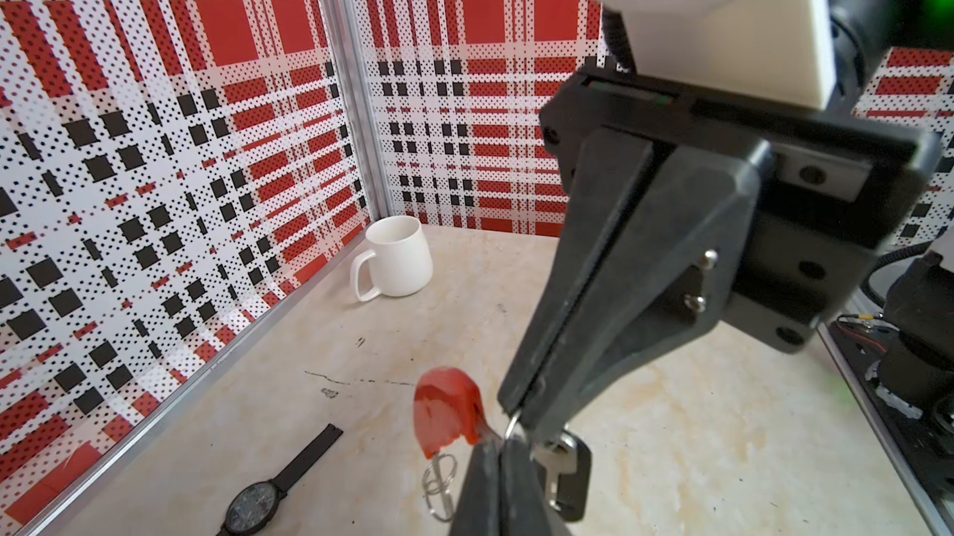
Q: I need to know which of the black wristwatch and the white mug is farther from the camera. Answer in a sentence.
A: The white mug, it's more distant.
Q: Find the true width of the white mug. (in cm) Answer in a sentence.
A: I'd say 11 centimeters.
